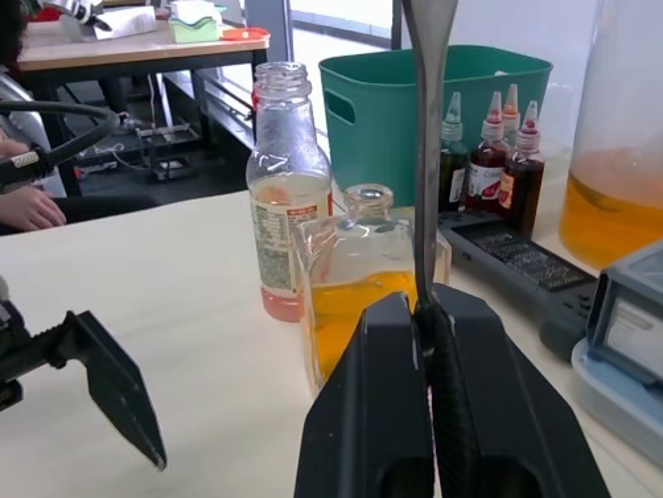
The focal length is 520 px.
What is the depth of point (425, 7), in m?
0.080
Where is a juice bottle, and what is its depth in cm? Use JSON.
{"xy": [489, 157], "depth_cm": 52.5}
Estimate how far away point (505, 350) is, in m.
0.073
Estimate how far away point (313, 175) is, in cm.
38.1
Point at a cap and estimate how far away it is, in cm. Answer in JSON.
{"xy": [451, 128], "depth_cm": 50.8}
